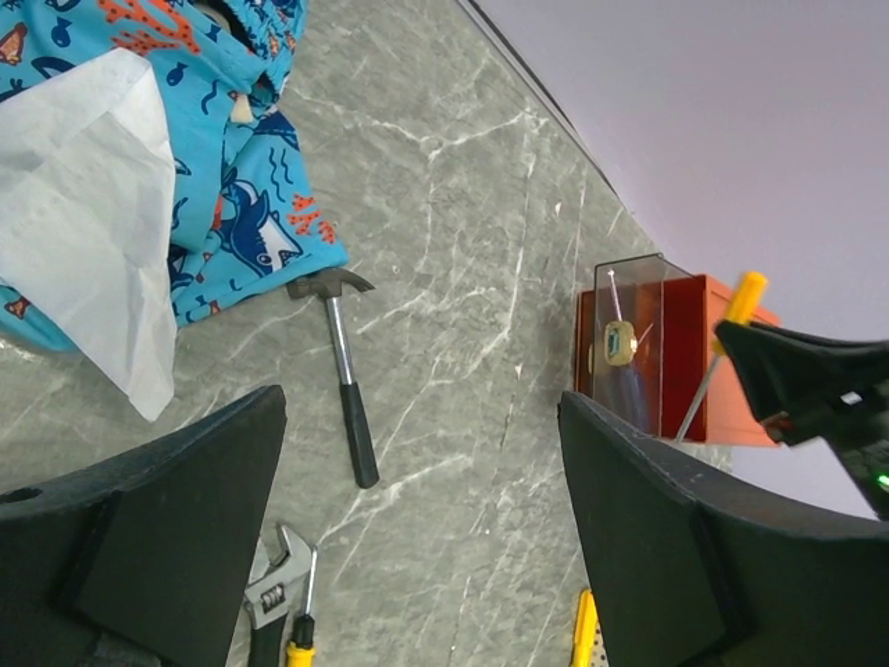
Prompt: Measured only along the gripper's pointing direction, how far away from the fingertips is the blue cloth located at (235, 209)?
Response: 7.7 inches

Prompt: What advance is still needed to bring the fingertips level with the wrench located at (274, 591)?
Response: 0.5 inches

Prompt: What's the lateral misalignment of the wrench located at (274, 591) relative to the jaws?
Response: left by 4.1 inches

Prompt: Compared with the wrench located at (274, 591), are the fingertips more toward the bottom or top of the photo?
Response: top

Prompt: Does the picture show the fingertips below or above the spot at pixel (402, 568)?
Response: above

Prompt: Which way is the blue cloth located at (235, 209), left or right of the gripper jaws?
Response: left

